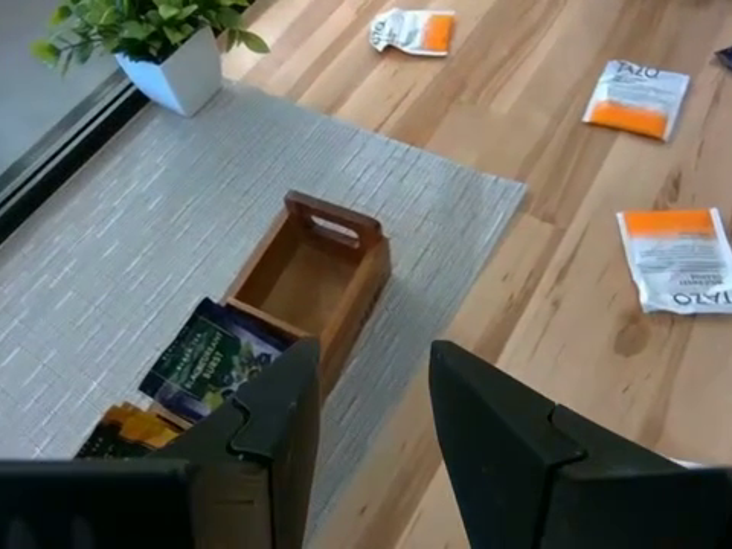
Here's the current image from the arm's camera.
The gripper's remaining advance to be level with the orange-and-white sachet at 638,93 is 13.7 in.
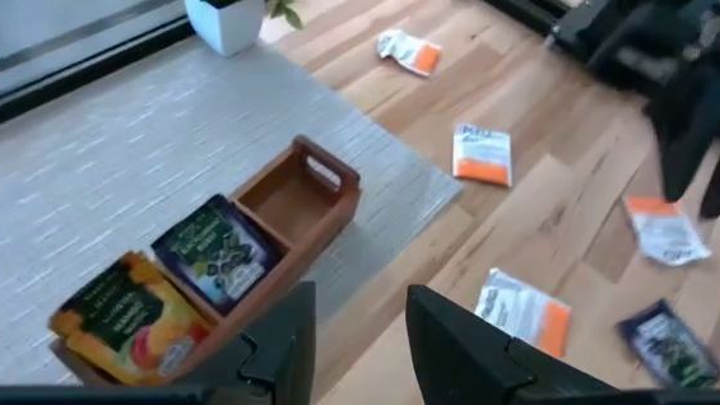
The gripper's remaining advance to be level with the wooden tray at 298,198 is 11.4 in.
